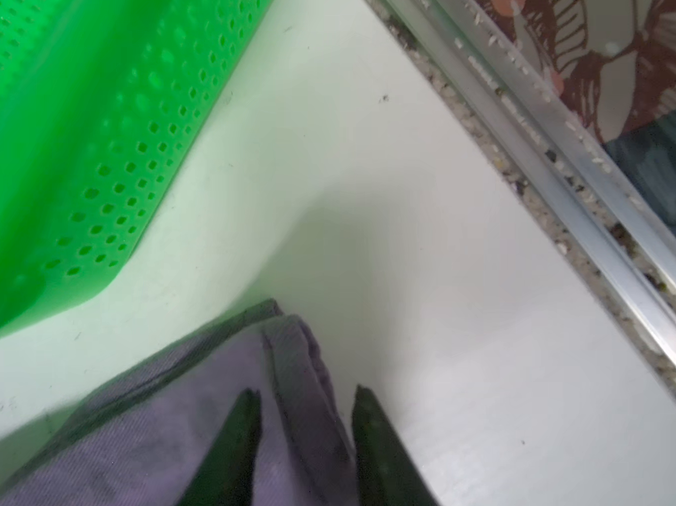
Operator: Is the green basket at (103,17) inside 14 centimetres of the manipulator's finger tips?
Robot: Yes.
